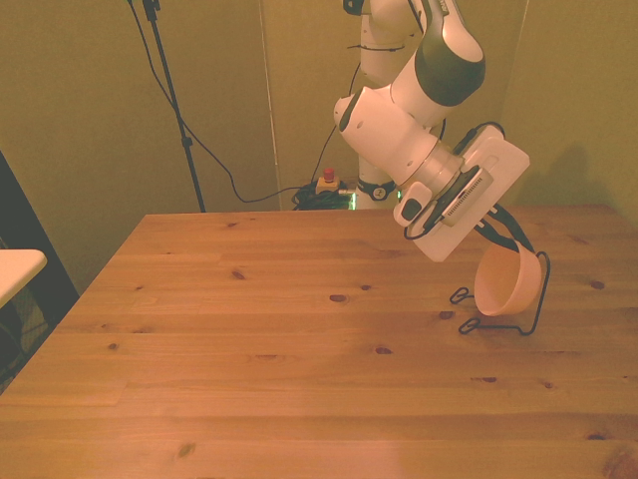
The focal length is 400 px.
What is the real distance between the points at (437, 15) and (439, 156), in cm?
19.3
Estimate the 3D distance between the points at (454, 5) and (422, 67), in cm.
14.0
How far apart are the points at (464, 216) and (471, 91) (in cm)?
17.1
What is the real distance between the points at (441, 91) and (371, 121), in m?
0.10
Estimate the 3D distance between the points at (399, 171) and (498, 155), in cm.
14.0
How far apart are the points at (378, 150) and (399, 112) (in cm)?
6.0
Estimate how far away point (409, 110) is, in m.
0.57
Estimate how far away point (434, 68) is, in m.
0.51
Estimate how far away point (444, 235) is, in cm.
58.7
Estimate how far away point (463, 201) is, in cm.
57.3
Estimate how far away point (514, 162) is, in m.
0.55
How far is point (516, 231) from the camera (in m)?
0.58
